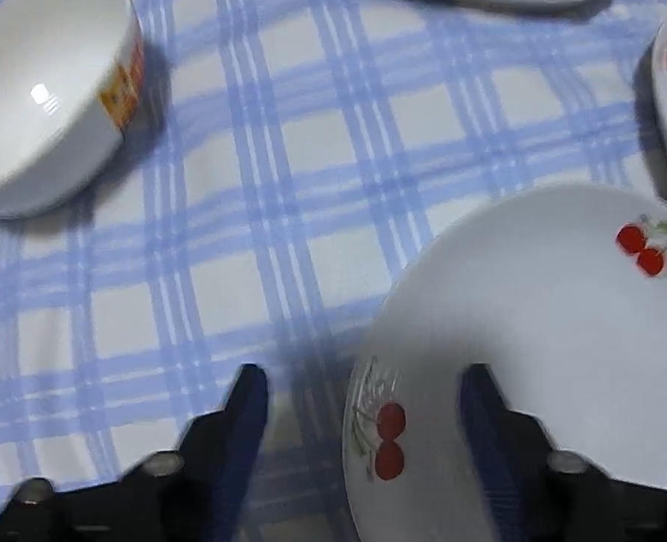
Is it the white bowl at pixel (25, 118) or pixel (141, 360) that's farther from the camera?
The white bowl at pixel (25, 118).

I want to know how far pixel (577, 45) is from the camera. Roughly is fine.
Around 19 centimetres.

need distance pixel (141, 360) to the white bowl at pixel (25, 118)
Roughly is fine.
Around 16 centimetres.

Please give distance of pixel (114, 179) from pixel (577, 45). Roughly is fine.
Around 24 centimetres.

